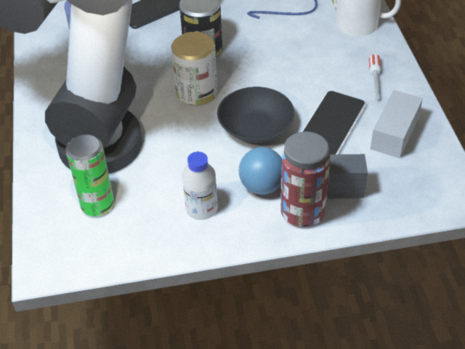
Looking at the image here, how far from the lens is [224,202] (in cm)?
123.8

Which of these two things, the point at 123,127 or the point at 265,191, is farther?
the point at 123,127

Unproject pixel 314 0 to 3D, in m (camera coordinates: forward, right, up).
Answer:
(1.584, 0.166, 0.349)

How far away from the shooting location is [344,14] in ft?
4.887

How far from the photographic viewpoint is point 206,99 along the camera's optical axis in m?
1.383

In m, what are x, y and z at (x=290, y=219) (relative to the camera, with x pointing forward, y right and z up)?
(1.190, 0.088, -0.067)

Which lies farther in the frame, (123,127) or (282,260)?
(123,127)

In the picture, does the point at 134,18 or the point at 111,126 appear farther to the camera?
the point at 134,18

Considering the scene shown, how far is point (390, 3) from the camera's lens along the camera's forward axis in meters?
3.106

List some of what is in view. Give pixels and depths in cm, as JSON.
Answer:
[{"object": "jar", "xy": [304, 179], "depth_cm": 111.4}, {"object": "bowl", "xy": [256, 113], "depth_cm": 136.7}]

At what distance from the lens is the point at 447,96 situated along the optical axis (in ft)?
8.981

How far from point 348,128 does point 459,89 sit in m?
1.563

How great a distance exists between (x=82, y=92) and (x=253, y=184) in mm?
292

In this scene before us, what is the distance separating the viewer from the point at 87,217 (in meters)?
1.225

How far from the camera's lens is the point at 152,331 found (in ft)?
7.011

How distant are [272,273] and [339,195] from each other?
1055 millimetres

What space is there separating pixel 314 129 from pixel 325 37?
10.33 inches

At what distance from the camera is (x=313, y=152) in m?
1.106
